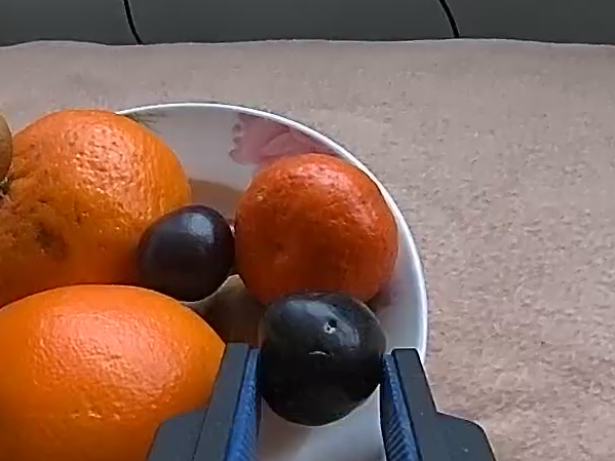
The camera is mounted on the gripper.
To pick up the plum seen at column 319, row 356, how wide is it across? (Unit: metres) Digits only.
0.024

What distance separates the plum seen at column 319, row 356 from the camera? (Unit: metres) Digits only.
0.115

